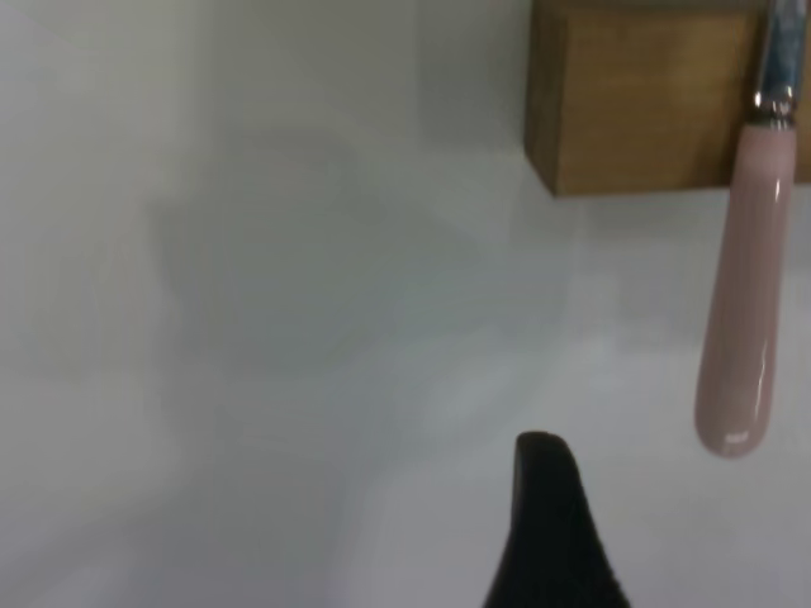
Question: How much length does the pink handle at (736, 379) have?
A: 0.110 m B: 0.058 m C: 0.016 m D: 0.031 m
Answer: B

